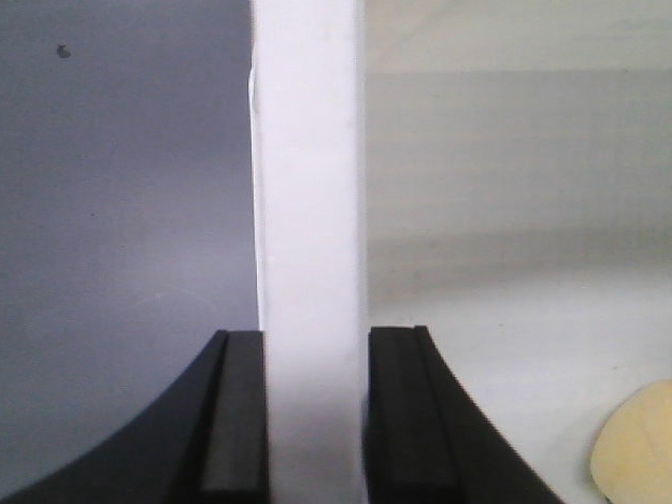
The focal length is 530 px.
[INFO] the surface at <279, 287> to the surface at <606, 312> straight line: 29.6 cm
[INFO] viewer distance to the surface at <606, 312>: 32.7 cm
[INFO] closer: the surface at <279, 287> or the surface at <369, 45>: the surface at <279, 287>
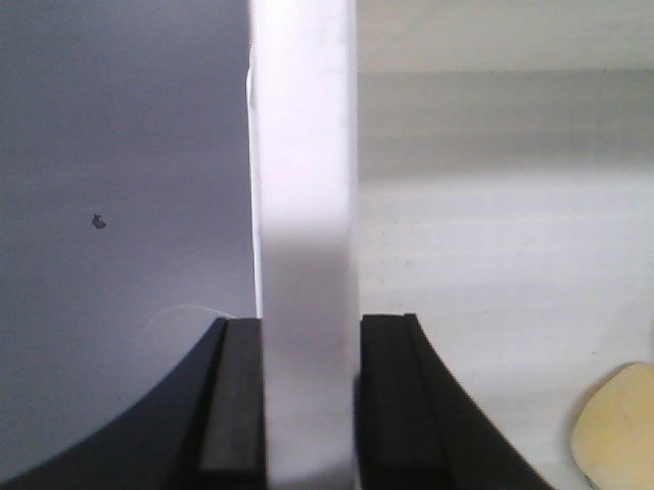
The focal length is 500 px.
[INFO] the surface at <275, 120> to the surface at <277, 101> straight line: 0.3 cm
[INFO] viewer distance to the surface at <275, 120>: 8.6 cm
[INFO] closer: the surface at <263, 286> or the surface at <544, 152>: the surface at <263, 286>
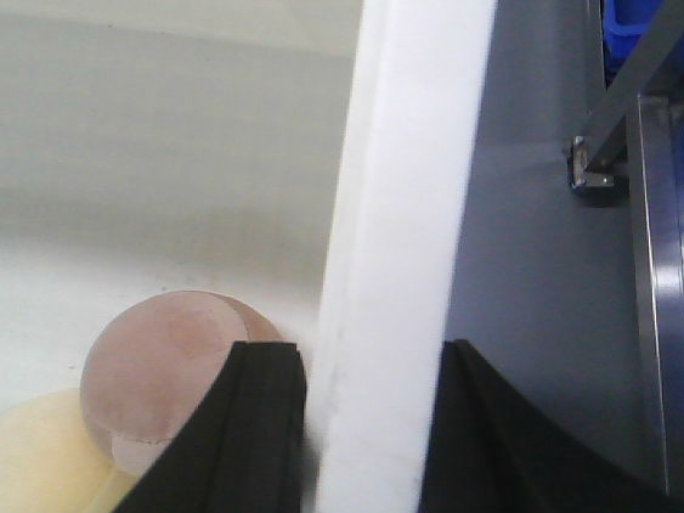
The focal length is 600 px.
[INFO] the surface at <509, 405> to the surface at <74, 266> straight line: 29.0 cm
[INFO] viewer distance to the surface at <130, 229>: 32.5 cm
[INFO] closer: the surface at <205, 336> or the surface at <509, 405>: the surface at <509, 405>
